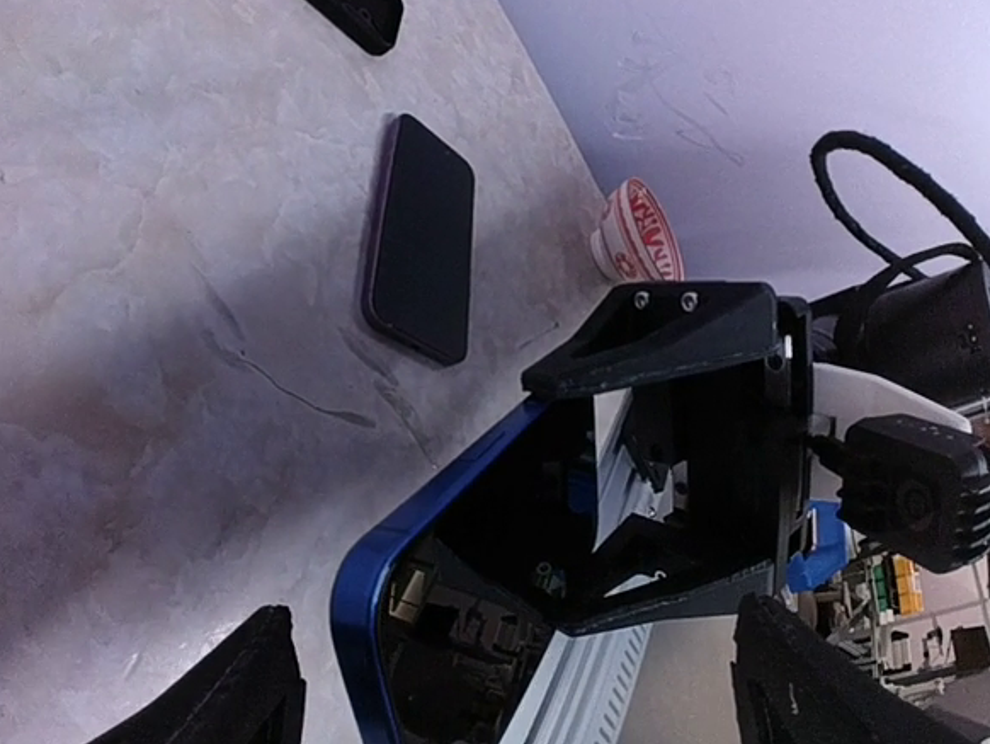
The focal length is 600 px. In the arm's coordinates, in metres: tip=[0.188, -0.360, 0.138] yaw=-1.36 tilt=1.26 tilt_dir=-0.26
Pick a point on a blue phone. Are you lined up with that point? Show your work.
Blue phone: at (441, 635)
Spot straight below the gripper: (443, 640)
Offset right in the image ≈ -0.001 m
Offset up in the image ≈ 0.000 m
Image right, in the arm's axes = (cos(yaw), sin(yaw)) = (cos(-1.36), sin(-1.36)) = (0.209, -0.978)
Image up, in the arm's axes = (-sin(yaw), cos(yaw)) = (0.978, 0.209)
Move = offset right × image right + offset up × image up = -0.001 × (0.209, -0.978) + 0.000 × (0.978, 0.209) = (0.000, 0.001) m
Goal = tip + move = (0.188, -0.360) + (0.000, 0.001) = (0.188, -0.359) m
Distance to move = √(0.000² + 0.001²) = 0.001 m
Lined up (within 0.02 m)? 0.001 < 0.02, so yes
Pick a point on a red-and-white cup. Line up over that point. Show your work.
Red-and-white cup: at (633, 244)
Spot straight below the gripper: (443, 640)
Offset right in the image ≈ 0.285 m
Offset up in the image ≈ 0.322 m
Image right, in the arm's axes = (cos(yaw), sin(yaw)) = (cos(-1.36), sin(-1.36)) = (0.209, -0.978)
Image up, in the arm's axes = (-sin(yaw), cos(yaw)) = (0.978, 0.209)
Move = offset right × image right + offset up × image up = 0.285 × (0.209, -0.978) + 0.322 × (0.978, 0.209) = (0.374, -0.211) m
Goal = tip + move = (0.188, -0.360) + (0.374, -0.211) = (0.562, -0.571) m
Distance to move = √(0.374² + (-0.211)²) = 0.429 m
Lined up before moving (within 0.02 m)? 0.429 ≥ 0.02, so no
